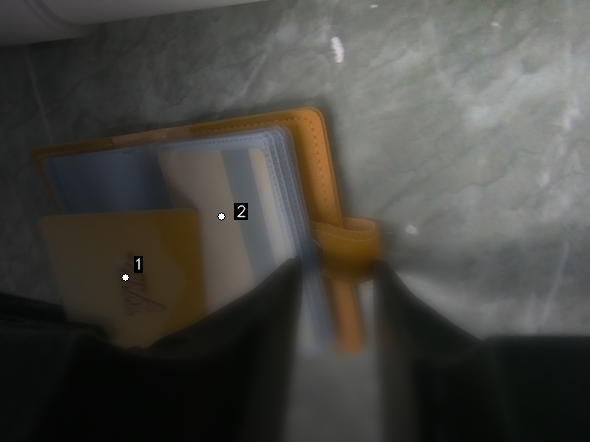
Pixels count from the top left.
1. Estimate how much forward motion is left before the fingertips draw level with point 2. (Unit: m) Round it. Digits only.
0.02
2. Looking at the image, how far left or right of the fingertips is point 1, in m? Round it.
0.09 to the left
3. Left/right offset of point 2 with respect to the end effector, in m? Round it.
0.05 to the left
